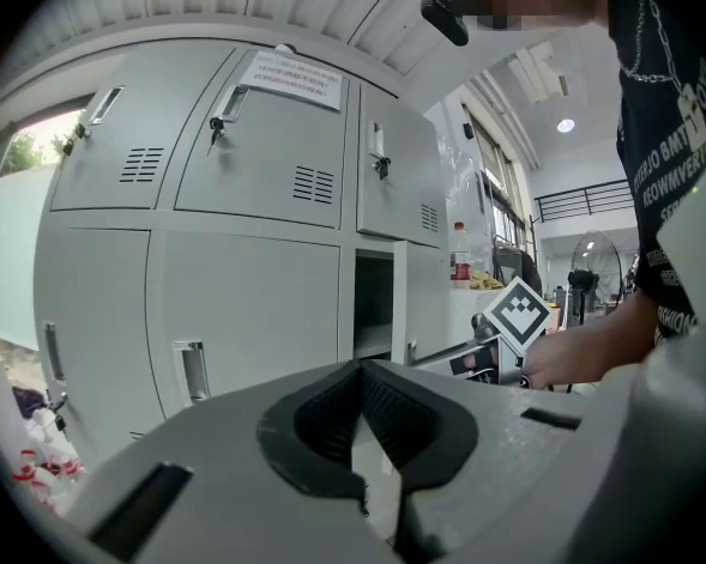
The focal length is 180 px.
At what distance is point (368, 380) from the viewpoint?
0.094 m

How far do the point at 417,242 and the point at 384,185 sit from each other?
14.8 centimetres

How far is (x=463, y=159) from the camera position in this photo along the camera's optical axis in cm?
68.4

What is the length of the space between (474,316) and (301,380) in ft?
0.834

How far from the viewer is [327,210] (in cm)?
29.5

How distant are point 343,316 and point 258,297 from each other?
0.462 feet

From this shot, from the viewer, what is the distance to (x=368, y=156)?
1.052ft

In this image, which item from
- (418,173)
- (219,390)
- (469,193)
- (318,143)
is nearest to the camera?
(219,390)

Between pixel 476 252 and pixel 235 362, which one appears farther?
pixel 476 252

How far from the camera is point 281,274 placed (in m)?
0.261

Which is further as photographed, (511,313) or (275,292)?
(275,292)

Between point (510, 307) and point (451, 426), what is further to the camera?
point (510, 307)

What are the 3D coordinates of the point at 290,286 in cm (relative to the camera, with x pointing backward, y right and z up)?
(-26.8, -9.5, -0.8)

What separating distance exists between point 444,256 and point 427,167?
25.4 centimetres

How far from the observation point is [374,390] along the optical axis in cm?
8.7

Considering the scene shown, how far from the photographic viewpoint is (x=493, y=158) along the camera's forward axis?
2.931 metres

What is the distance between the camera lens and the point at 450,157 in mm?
623

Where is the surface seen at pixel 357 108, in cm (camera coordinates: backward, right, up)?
(-32.0, 0.9, 40.6)

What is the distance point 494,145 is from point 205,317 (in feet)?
19.504

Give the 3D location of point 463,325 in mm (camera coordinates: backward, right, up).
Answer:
(-448, 303, -122)

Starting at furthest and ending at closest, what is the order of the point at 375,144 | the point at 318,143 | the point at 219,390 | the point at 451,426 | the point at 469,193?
1. the point at 469,193
2. the point at 375,144
3. the point at 318,143
4. the point at 219,390
5. the point at 451,426

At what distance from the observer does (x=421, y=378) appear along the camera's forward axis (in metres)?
0.080

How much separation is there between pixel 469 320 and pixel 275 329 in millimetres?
466
